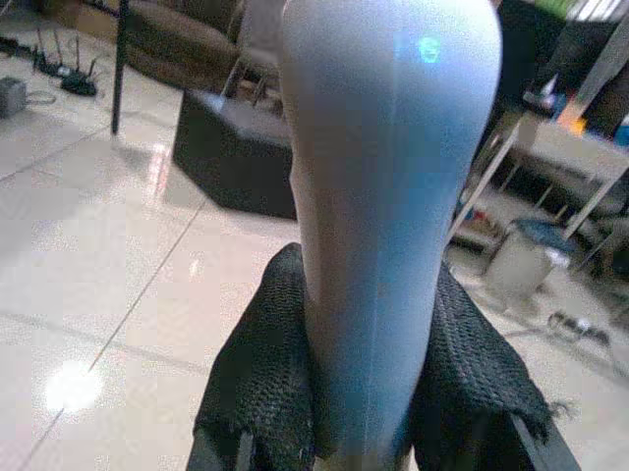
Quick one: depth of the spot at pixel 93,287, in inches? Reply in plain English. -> The picture puts the spot at pixel 93,287 at a depth of 35.4 inches.
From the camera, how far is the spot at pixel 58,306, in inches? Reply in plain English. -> The spot at pixel 58,306 is at a depth of 32.8 inches.
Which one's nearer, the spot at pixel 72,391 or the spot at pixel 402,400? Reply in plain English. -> Comparing the spot at pixel 72,391 with the spot at pixel 402,400, the nearer to the camera is the spot at pixel 402,400.
